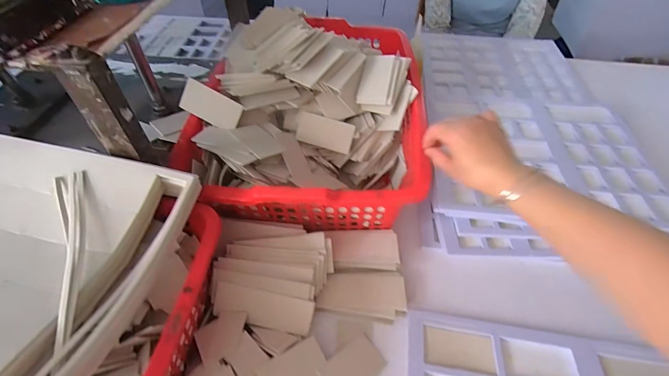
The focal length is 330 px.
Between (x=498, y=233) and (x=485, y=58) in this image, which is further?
(x=485, y=58)

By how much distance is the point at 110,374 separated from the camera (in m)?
0.332

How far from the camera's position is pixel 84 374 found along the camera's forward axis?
292 millimetres

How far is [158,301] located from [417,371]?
1.150 ft

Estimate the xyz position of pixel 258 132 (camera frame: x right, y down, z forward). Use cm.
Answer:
(-13.0, -9.5, 55.8)

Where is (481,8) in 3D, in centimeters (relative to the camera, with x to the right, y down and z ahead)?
(51.2, -62.7, 114.3)

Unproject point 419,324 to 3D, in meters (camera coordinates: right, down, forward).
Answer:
(0.128, 0.204, 0.493)

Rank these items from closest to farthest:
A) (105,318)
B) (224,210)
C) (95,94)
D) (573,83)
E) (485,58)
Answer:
(105,318) → (95,94) → (224,210) → (573,83) → (485,58)

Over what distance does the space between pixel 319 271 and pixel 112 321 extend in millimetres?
255

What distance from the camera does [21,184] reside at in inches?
15.75

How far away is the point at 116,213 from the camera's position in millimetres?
390

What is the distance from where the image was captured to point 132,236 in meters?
0.389

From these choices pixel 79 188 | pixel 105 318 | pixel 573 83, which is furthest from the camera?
pixel 573 83

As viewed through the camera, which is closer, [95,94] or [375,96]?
[95,94]

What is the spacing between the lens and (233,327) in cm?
44.6

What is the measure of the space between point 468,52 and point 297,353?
98.0 centimetres

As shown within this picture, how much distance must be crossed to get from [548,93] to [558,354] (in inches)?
26.75

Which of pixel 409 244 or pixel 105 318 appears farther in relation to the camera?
pixel 409 244

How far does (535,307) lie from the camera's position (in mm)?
543

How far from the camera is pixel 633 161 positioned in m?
0.637

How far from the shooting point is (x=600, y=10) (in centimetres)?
141.0

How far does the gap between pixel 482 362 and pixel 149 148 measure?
0.551m

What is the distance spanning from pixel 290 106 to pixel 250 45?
0.482 ft
